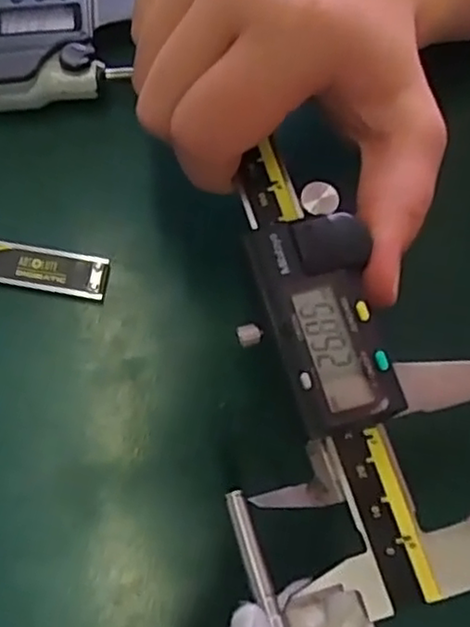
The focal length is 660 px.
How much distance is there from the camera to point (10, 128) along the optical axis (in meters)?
0.275

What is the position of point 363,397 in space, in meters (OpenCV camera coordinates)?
(0.033, 0.021, 0.180)

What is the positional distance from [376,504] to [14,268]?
154 mm

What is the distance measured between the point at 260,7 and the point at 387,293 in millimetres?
84

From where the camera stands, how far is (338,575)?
17.1cm

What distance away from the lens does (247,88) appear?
0.575 feet

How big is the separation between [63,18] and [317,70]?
13.4cm

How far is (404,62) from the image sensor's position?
0.200m

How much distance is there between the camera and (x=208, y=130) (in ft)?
0.590

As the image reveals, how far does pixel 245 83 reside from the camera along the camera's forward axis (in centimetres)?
17.5

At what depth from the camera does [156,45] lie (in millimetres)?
195

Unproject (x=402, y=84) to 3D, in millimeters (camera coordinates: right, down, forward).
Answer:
(48, -67, 198)

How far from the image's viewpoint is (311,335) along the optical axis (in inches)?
7.20

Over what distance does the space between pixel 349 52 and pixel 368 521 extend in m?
0.123

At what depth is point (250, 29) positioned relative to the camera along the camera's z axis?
0.558 ft

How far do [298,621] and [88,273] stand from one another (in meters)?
0.141

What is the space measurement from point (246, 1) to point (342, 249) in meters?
0.071

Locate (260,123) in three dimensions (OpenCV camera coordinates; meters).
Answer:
(0.006, -0.052, 0.180)
